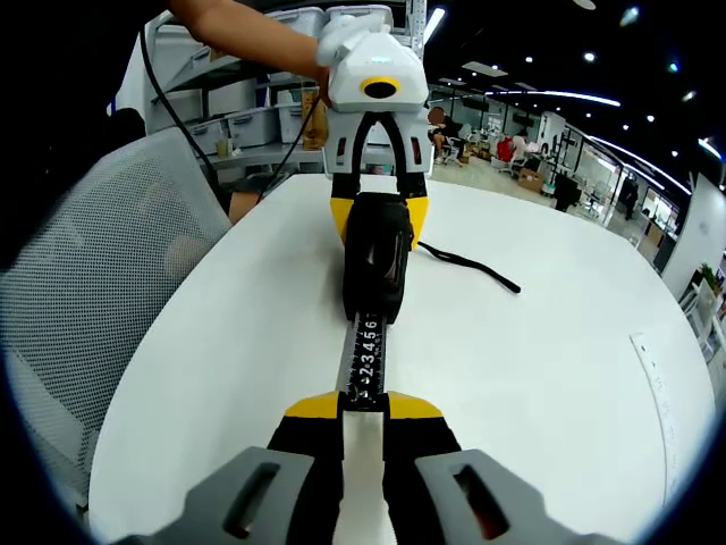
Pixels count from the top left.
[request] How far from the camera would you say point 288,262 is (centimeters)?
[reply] Estimated at 24.4 centimeters.
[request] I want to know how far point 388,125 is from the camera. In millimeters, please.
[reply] Close to 173 millimeters.
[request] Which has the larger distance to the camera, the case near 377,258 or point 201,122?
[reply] Point 201,122 is more distant.
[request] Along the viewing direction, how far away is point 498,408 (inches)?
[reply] Roughly 5.2 inches from the viewpoint.
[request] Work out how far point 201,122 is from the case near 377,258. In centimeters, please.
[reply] The distance is about 165.3 centimeters.
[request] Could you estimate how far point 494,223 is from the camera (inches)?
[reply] Point 494,223 sits about 14.0 inches away.
